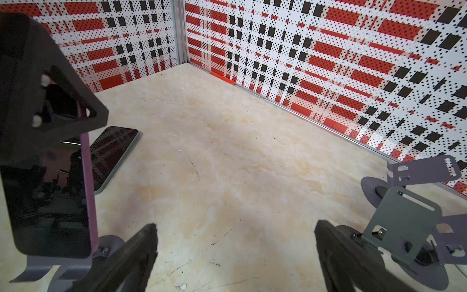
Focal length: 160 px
If the goal is to get the phone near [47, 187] nearer the photo's vertical midline, should I tap its left or right side?
[1] right [2] left
2
With respect to the phone, does a leftward slide of the gripper in the camera image move it toward it or away from it?
[1] away from it [2] toward it
2
